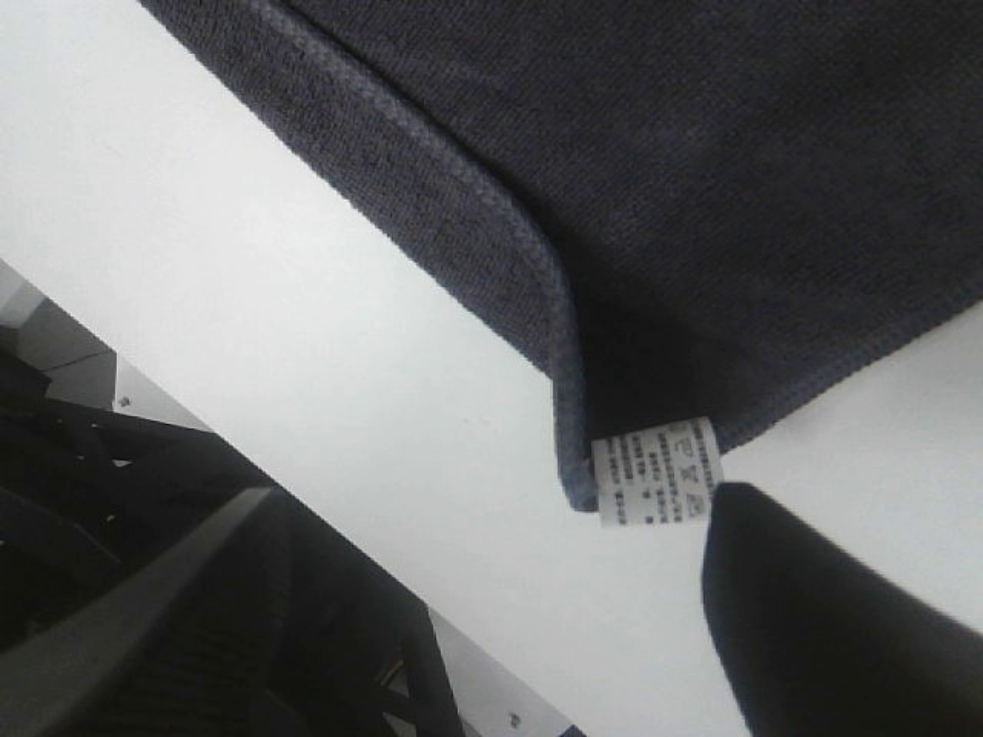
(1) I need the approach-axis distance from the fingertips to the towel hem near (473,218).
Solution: Approximately 6.4 cm
